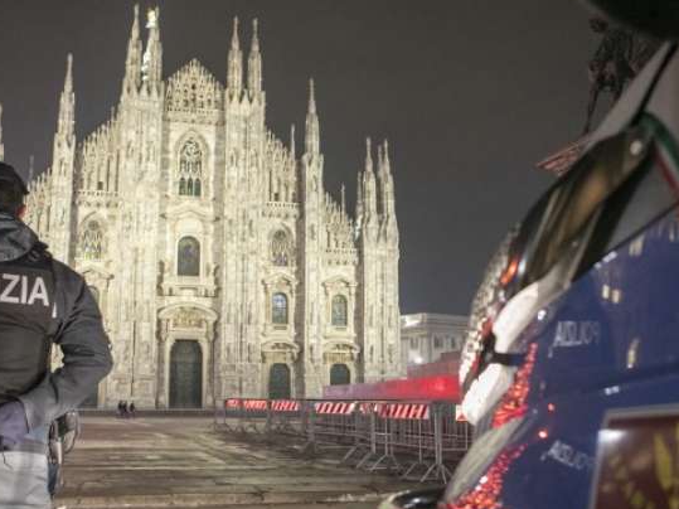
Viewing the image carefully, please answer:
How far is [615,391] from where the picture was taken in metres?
1.32

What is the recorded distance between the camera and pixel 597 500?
4.31 ft

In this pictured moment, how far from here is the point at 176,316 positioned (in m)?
36.0

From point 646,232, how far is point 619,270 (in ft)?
0.26

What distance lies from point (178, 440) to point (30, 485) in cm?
1569

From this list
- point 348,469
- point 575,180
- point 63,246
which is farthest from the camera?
point 63,246

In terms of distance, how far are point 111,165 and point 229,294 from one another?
788 centimetres

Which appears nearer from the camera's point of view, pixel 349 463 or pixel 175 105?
pixel 349 463

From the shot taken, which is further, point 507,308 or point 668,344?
point 507,308

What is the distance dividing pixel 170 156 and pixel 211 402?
1109 cm

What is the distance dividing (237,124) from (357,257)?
8287 millimetres

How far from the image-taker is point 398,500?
224 cm

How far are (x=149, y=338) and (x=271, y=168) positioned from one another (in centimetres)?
965

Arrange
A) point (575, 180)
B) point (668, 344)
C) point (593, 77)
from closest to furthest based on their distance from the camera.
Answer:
point (668, 344) < point (575, 180) < point (593, 77)

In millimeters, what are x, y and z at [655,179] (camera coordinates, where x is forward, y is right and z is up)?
(1340, 521, 124)

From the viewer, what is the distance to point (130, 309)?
3480 cm

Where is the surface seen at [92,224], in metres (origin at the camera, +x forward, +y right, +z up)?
(35.85, -10.81, 1.30)

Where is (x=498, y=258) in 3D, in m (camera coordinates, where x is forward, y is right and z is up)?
(1.78, 0.35, -0.01)

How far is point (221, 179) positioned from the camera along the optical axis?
37232mm

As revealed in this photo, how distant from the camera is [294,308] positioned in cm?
3750

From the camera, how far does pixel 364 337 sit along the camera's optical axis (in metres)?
37.5

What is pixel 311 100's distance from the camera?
127ft

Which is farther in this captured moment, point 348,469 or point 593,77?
point 348,469
